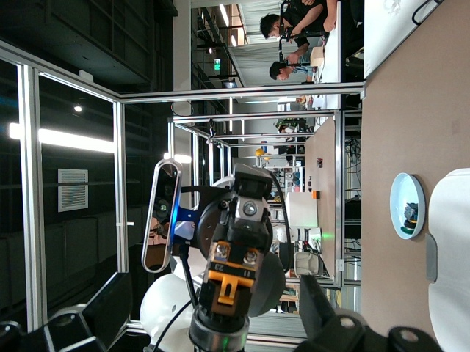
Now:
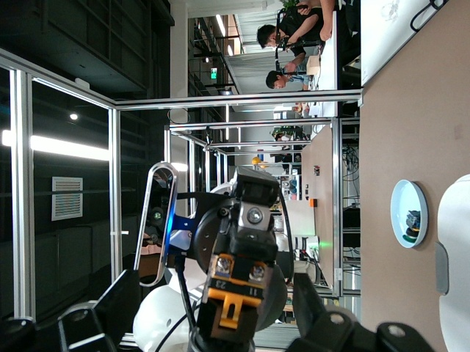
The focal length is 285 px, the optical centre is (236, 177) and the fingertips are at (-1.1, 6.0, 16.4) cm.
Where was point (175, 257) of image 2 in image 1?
[179, 246]
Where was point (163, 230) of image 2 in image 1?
[168, 221]
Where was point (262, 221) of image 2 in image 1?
[256, 213]
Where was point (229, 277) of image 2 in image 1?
[226, 261]
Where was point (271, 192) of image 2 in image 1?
[265, 187]
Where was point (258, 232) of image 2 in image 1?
[252, 222]
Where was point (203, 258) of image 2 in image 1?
[205, 246]
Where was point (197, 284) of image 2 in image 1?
[200, 271]
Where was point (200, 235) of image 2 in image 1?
[203, 226]
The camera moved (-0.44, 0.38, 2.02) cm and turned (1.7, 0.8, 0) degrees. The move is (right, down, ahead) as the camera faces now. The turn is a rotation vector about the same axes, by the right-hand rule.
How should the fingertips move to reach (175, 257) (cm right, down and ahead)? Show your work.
Match in image 1: (179, 246)
Lens distortion: small
Without the rotation = (179, 246) rotated by (-1.7, -0.8, 0) degrees = (174, 255)
Disparity in y = 255 - 257 = -2 px, too small to triangulate
Estimated depth ≈ 29.4 cm
Right of the camera = (x - centre x) × depth / focal length = (175 - 236) × 29.4 / 285 = -6.3 cm
Down from the camera = (y - centre y) × depth / focal length = (257 - 177) × 29.4 / 285 = 8.3 cm
From the fingertips = (right, down, depth) - fingertips = (-6.3, 8.3, 29.4) - (-1.1, 6.0, 16.4) = (-5.2, 2.3, 13.0) cm
Between the fingers? no
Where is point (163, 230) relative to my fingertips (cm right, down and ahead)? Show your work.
Match in image 1: (168, 221)
Lens distortion: small
Without the rotation = (168, 221) rotated by (-1.7, -0.8, 0) degrees = (163, 230)
Disparity in x = 163 - 163 = 0 px, too small to triangulate
Estimated depth ≈ 27.9 cm
Right of the camera = (x - centre x) × depth / focal length = (163 - 236) × 27.9 / 285 = -7.1 cm
Down from the camera = (y - centre y) × depth / focal length = (230 - 177) × 27.9 / 285 = 5.2 cm
From the fingertips = (right, down, depth) - fingertips = (-7.1, 5.2, 27.9) - (-1.1, 6.0, 16.4) = (-6.0, -0.8, 11.5) cm
Between the fingers? no
